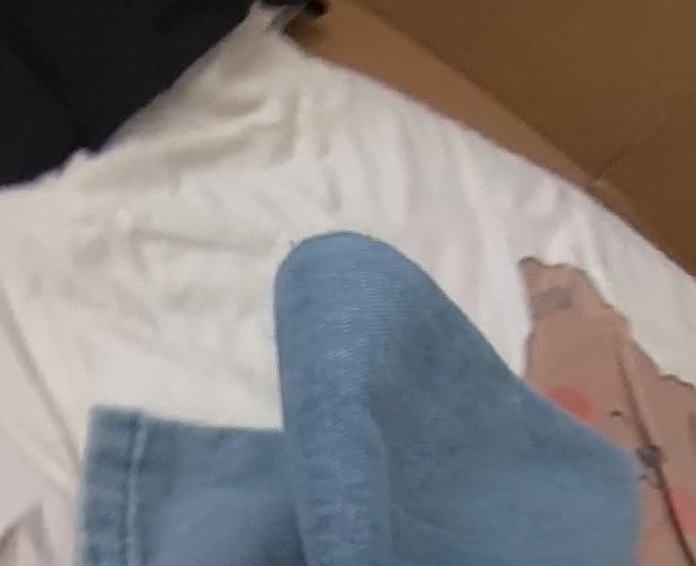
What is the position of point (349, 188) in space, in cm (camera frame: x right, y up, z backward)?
(0.1, 5.2, -39.1)

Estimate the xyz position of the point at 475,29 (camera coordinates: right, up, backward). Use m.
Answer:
(0.103, 0.216, -0.564)

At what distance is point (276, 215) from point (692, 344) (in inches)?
12.64

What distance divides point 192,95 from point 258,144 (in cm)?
4.4

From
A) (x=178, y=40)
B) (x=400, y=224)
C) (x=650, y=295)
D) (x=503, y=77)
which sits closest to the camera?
(x=178, y=40)

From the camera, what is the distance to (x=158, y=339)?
28.2 cm

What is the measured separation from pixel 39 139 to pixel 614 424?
0.332m

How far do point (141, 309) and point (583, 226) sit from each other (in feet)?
1.048

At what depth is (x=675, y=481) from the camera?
0.385m

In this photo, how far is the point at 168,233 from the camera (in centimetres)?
31.2

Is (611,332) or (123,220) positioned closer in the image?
(123,220)

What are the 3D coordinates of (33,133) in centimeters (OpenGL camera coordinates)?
(-13.5, 7.2, -28.8)

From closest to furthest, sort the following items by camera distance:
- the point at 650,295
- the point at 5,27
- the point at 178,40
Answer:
1. the point at 5,27
2. the point at 178,40
3. the point at 650,295

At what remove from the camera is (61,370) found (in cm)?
25.4

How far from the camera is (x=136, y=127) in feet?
1.086

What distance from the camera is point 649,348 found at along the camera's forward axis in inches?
17.53

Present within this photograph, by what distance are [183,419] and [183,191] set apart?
4.58 inches

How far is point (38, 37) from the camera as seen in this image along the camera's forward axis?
0.285 m

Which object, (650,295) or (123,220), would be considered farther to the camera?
(650,295)

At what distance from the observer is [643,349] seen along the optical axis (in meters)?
0.437

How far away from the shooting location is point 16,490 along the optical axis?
0.725 ft

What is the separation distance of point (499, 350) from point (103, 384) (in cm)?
20.5

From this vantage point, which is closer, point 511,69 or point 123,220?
point 123,220
